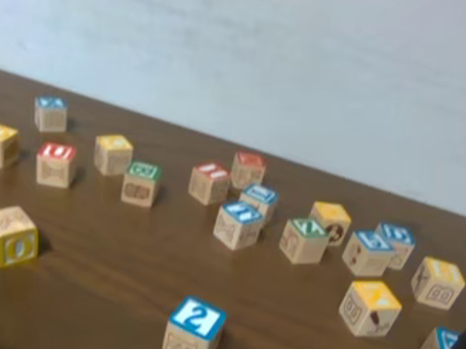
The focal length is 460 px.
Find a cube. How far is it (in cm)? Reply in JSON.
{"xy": [7, 227], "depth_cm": 32.4}
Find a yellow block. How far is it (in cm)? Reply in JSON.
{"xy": [377, 297], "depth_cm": 34.8}
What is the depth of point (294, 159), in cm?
59.9
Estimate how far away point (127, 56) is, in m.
0.598
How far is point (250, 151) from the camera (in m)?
0.601
